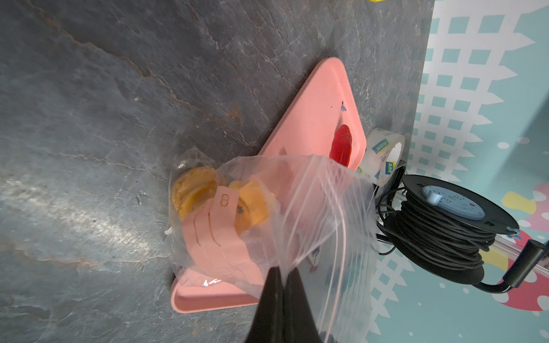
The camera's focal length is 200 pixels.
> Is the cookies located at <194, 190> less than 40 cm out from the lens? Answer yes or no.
yes
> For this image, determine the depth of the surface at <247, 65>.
The surface at <247, 65> appears at a camera distance of 16.8 cm.
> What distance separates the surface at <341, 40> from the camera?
Relative to the camera, the surface at <341, 40> sits at a depth of 23.1 cm.
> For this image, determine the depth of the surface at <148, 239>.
The surface at <148, 239> has a depth from the camera of 17.1 cm.
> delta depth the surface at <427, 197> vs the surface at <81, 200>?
From the viewpoint, the surface at <427, 197> is farther than the surface at <81, 200> by approximately 29.9 cm.
